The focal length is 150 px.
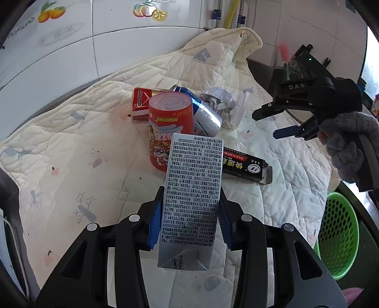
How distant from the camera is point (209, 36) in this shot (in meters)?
0.323

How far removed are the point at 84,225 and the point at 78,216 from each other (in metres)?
0.021

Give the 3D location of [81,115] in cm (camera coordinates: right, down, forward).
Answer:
(-23.2, -7.9, 24.2)

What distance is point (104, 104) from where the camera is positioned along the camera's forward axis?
0.270 metres

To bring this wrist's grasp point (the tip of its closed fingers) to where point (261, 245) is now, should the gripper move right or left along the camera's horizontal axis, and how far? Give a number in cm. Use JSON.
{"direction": "right", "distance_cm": 3.3}

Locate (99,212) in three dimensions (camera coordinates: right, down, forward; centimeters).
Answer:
(-13.7, 8.9, 17.5)

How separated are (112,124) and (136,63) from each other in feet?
0.545

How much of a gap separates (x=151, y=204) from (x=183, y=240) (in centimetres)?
3.4

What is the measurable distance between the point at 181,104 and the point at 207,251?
0.153 metres

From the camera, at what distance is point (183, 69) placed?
34.4 centimetres

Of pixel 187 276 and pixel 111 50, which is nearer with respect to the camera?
pixel 187 276

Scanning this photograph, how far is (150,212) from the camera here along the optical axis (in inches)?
3.21

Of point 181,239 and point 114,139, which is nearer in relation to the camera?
point 181,239

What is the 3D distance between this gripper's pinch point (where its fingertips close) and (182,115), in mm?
86

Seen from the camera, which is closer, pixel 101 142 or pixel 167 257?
pixel 167 257

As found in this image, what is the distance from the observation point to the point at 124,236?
5.9 centimetres

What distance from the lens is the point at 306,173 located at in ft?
0.830

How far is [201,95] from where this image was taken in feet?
1.058

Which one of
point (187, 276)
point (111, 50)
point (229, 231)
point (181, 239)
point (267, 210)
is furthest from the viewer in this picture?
point (111, 50)

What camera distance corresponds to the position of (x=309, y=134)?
19.9cm

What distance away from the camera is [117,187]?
20.9 centimetres

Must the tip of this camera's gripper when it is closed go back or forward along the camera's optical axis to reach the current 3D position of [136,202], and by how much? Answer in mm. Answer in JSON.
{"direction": "forward", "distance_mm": 66}

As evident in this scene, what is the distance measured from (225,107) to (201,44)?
210mm

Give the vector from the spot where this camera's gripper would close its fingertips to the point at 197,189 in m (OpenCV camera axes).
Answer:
(0.005, -0.008, -0.028)

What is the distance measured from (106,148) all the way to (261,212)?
11.97 inches

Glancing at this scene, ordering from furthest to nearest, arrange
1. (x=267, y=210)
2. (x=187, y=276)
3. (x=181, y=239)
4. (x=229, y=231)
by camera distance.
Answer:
(x=267, y=210)
(x=187, y=276)
(x=181, y=239)
(x=229, y=231)

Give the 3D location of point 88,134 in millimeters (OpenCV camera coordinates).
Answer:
(-226, -40, 263)
